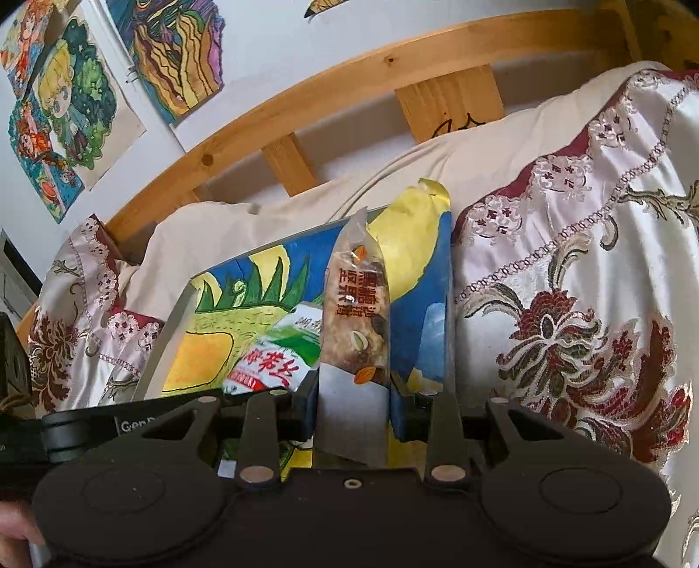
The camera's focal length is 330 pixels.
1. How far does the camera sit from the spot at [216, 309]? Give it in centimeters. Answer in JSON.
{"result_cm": 38.7}
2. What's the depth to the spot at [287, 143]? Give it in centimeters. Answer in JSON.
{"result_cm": 38.1}
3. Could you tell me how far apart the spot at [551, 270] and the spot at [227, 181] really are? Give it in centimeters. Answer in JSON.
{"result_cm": 43.2}
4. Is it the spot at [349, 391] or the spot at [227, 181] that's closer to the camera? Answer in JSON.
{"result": "spot at [349, 391]"}
